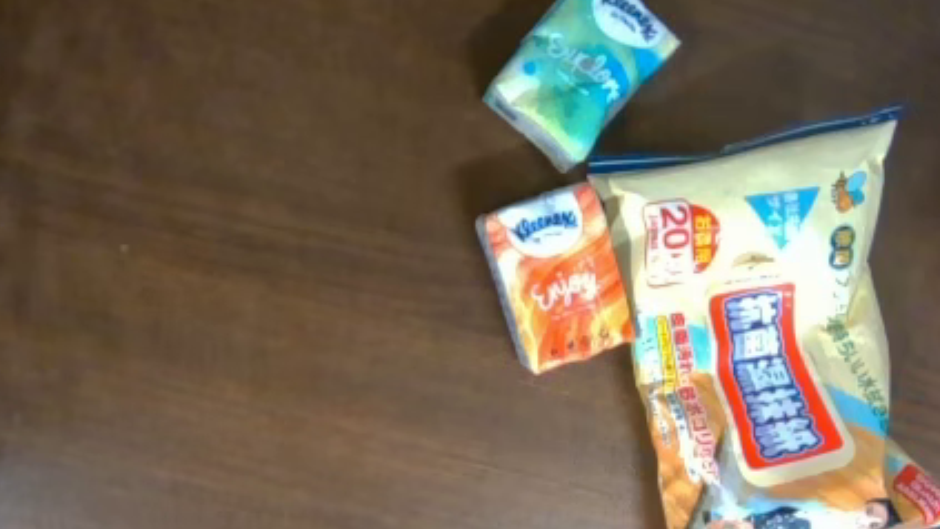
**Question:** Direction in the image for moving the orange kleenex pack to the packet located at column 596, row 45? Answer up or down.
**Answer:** Up.

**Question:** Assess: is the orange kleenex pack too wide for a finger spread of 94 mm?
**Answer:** No.

